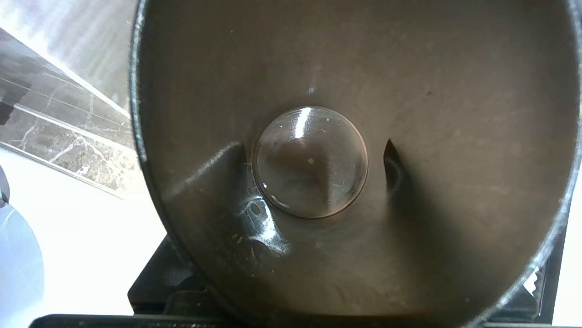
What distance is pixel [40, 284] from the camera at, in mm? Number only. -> 448
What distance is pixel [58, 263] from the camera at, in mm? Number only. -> 451
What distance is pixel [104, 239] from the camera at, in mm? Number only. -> 457
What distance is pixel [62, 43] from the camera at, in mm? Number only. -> 144
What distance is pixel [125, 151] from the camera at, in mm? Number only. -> 520
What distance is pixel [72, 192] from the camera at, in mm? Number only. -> 478
